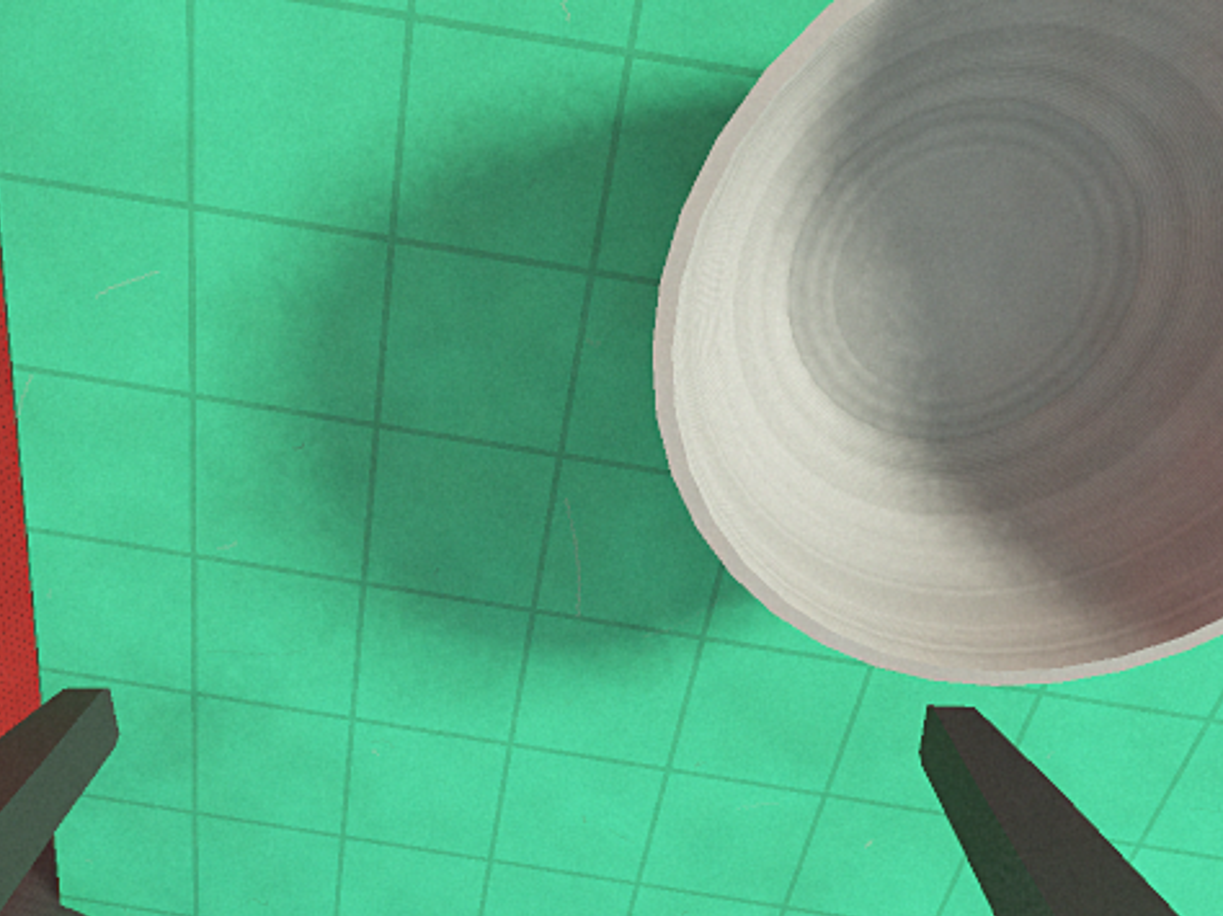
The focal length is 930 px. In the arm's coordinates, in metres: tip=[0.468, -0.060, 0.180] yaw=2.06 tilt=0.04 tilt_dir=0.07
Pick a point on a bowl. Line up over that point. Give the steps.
Bowl: pixel (1030, 328)
Spot straight below the gripper: (547, 459)
Error right in the picture ≈ 0.095 m
Error up in the picture ≈ 0.031 m
Picture right, in the arm's axes = (cos(yaw), sin(yaw)) = (cos(2.06), sin(2.06)) = (-0.470, 0.883)
Picture up, in the arm's axes = (-sin(yaw), cos(yaw)) = (-0.883, -0.470)
Move = error right × picture right + error up × picture up = 0.095 × (-0.470, 0.883) + 0.031 × (-0.883, -0.470) = (-0.072, 0.069) m
Goal = tip + move = (0.468, -0.060) + (-0.072, 0.069) = (0.396, 0.009) m
Length of the move = √((-0.072)² + 0.069²) = 0.100 m
Already lined up (within 0.02 m)? 0.100 ≥ 0.02, so no
